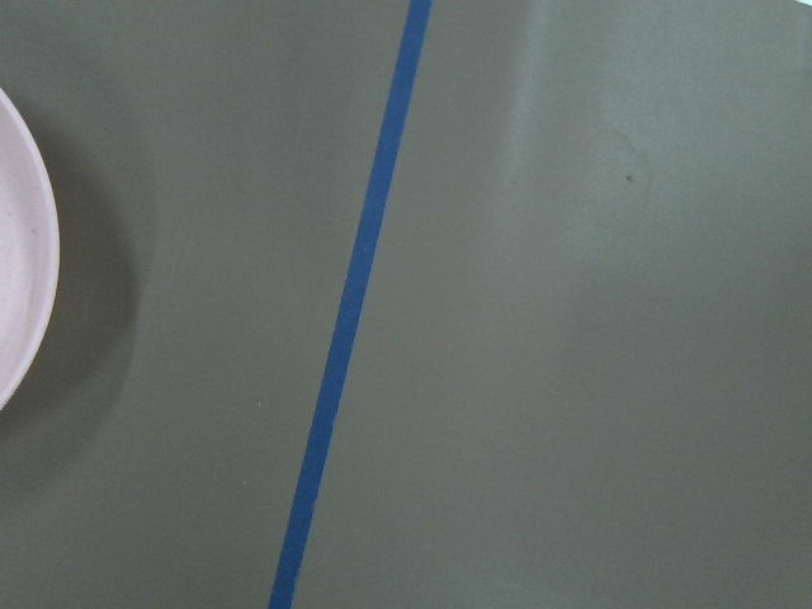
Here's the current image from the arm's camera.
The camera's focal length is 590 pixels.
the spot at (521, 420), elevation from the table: 0 inches
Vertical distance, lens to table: 11 inches
